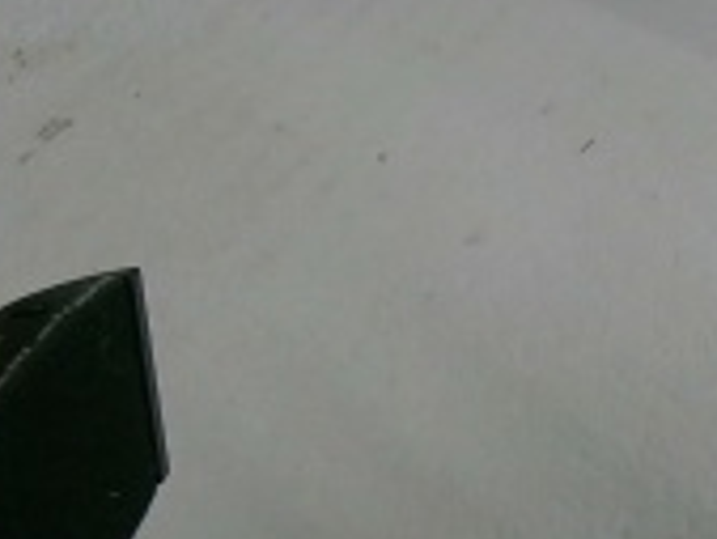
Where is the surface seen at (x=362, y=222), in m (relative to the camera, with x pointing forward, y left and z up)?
(0.191, -0.002, 0.010)

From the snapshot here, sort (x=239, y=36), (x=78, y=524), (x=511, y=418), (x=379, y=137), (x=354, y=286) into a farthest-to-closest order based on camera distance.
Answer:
(x=239, y=36), (x=379, y=137), (x=354, y=286), (x=511, y=418), (x=78, y=524)

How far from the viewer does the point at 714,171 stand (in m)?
0.178

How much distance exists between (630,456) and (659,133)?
0.074 m

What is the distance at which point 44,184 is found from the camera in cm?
22.0

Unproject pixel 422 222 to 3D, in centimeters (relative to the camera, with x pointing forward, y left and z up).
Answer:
(18.7, -1.3, 0.9)

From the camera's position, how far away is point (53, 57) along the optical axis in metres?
0.249

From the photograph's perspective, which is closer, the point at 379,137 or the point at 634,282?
the point at 634,282

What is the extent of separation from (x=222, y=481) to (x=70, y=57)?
0.438 feet

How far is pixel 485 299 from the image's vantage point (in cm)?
17.2

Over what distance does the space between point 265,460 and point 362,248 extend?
0.047m

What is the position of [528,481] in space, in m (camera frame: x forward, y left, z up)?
(0.148, -0.028, -0.035)

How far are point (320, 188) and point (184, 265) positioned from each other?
0.032m

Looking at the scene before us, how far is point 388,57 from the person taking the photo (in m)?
0.221

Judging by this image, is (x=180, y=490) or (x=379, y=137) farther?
(x=379, y=137)

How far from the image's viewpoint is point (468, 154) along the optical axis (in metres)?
0.196

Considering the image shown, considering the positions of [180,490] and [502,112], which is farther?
[502,112]

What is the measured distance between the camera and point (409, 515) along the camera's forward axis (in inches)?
5.90

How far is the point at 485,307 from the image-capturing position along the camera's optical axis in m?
0.171

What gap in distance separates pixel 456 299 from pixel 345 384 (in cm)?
2.6

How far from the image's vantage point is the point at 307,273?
7.32 inches

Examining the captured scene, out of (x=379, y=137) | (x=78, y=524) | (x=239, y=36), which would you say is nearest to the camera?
(x=78, y=524)

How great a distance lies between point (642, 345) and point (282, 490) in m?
0.067
